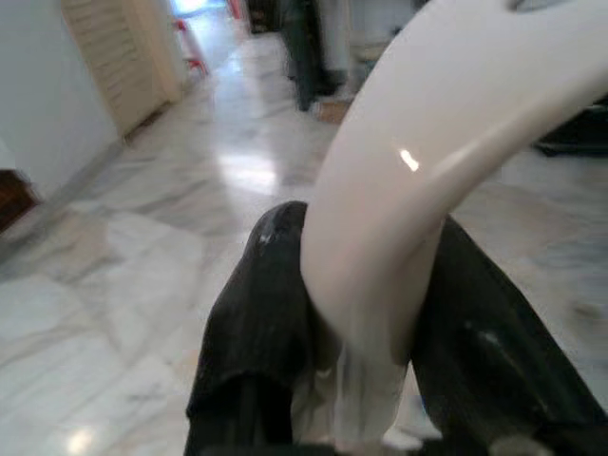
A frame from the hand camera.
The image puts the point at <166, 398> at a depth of 0.92 m.
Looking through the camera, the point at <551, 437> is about 0.07 m away.
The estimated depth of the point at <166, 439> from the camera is 0.86 m.
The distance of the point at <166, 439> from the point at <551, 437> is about 0.97 m.
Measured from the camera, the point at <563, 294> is 0.94 m away.
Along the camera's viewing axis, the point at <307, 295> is 0.06 m out.
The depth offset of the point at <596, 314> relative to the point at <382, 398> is 0.81 m.
